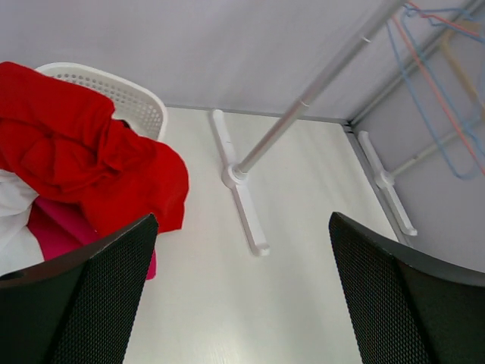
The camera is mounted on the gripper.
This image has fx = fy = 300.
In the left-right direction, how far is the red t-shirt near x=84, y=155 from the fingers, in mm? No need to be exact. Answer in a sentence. Taken left-right from the claw, the red t-shirt near x=84, y=155 is located 220 millimetres left.
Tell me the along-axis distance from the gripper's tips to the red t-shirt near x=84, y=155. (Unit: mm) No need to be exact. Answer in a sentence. Along the tool axis, the red t-shirt near x=84, y=155 sits beyond the tool tip by 209 millimetres.
